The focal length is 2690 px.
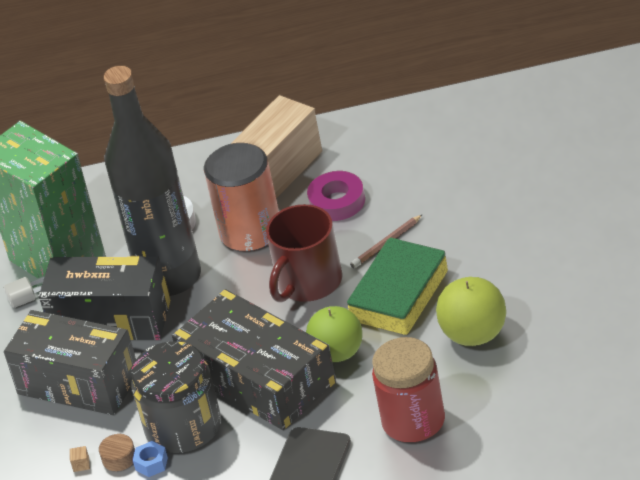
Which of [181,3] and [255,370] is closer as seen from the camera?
[255,370]

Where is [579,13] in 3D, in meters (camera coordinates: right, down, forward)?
(0.429, -0.374, 4.444)

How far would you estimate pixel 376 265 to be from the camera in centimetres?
302.1

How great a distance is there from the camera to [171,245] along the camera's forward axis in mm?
3031

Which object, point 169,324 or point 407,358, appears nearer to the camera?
point 407,358

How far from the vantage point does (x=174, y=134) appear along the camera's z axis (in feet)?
14.34

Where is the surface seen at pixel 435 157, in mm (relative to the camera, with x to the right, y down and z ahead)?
(137, -98, 3185)

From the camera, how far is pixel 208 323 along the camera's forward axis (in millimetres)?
2951

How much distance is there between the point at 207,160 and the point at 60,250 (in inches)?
7.74

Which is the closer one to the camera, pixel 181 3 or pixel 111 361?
pixel 111 361

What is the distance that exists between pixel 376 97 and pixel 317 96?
99 mm

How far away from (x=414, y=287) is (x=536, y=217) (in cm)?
19.1

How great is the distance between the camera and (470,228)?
308.7cm

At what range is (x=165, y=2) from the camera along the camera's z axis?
182.26 inches

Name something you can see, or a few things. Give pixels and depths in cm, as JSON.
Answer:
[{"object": "box", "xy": [259, 358], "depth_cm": 290.0}, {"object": "cylinder", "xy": [117, 452], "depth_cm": 288.5}]

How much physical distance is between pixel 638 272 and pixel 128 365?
22.67 inches

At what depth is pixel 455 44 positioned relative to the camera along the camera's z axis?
443.3 cm

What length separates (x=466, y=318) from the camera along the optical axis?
114.31 inches
